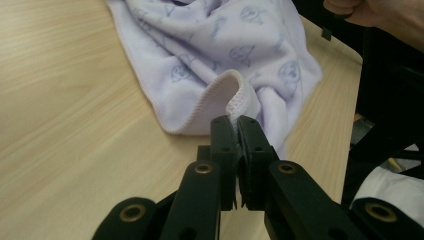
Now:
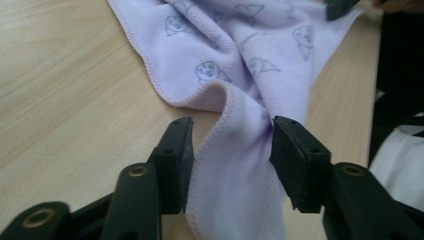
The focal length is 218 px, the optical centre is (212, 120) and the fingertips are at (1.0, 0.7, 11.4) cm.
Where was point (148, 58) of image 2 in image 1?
[156, 103]
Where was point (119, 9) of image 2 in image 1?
[135, 61]
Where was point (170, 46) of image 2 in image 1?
[175, 91]
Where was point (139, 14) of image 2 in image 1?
[151, 65]
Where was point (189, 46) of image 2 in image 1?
[190, 90]
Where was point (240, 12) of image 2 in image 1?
[235, 57]
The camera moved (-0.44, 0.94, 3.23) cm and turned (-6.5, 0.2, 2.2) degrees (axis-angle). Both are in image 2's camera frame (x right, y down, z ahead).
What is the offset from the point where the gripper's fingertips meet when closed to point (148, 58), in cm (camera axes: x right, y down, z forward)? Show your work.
Same point in image 1: (156, 103)
Lens distortion: small
With the camera's turn undone = (156, 103) rotated by (6.5, -0.2, -2.2) degrees = (153, 80)
Disparity in y = 80 - 58 = 22 px
Pixels from centre = 80 - 120 = -40 px
Depth = (focal length * move down - pixels from centre * move ahead) / disparity = (218 * 0.94 - (-40) * 3.23) / 22 = (204.92 - (-129.2)) / 22 = 334.12 / 22 = 15.2 cm
Right of the camera = (x - centre x) * depth / focal length = (148 - 212) * 15.2 / 218 = -4.5 cm
Down from the camera = (y - centre y) * depth / focal length = (58 - 120) * 15.2 / 218 = -4.3 cm
Offset = (right, down, depth) - fingertips = (-4.5, -4.3, 15.2) - (1.0, 0.7, 11.4) = (-5.5, -5.0, 3.8) cm
Would the fingertips close on that exact spot? no
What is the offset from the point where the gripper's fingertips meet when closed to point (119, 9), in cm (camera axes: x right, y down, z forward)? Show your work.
Same point in image 1: (135, 61)
Lens distortion: small
With the camera's turn undone = (135, 61) rotated by (6.5, -0.2, -2.2) degrees = (128, 37)
Disparity in y = 37 - 9 = 28 px
Pixels from centre = 37 - 120 = -83 px
Depth = (focal length * move down - pixels from centre * move ahead) / disparity = (218 * 0.94 - (-83) * 3.23) / 28 = (204.92 - (-268.09)) / 28 = 473.01 / 28 = 16.9 cm
Right of the camera = (x - centre x) * depth / focal length = (119 - 212) * 16.9 / 218 = -7.2 cm
Down from the camera = (y - centre y) * depth / focal length = (9 - 120) * 16.9 / 218 = -8.6 cm
Offset = (right, down, depth) - fingertips = (-7.2, -8.6, 16.9) - (1.0, 0.7, 11.4) = (-8.2, -9.3, 5.5) cm
Would the fingertips close on that exact spot? no
